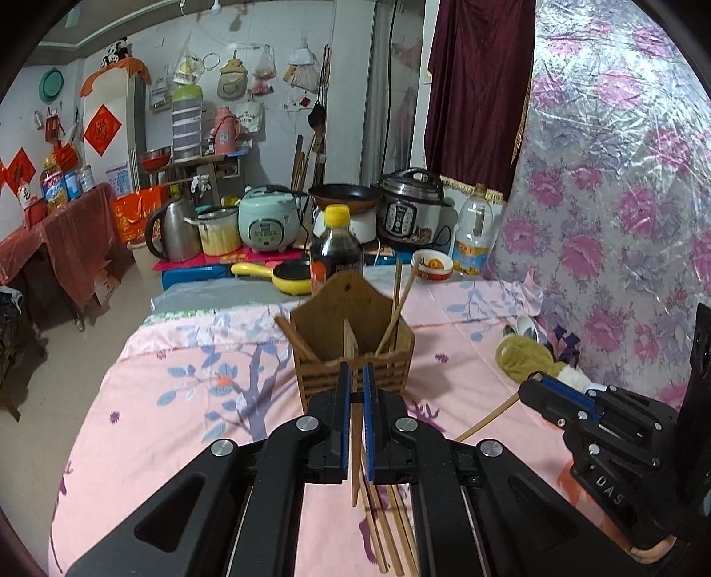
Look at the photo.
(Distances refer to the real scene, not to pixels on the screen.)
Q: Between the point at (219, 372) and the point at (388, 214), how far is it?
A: Roughly 29.3 in
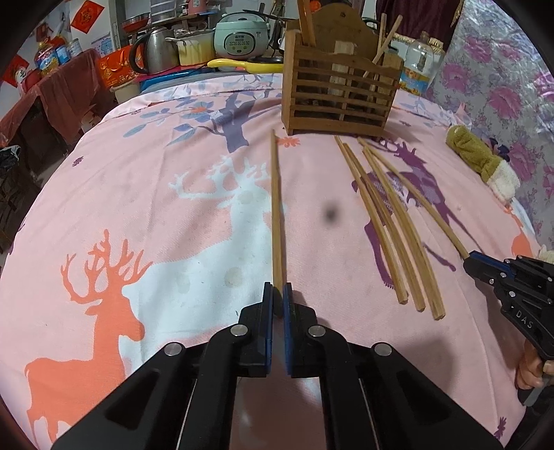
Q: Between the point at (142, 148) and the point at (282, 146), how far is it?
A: Roughly 7.1 in
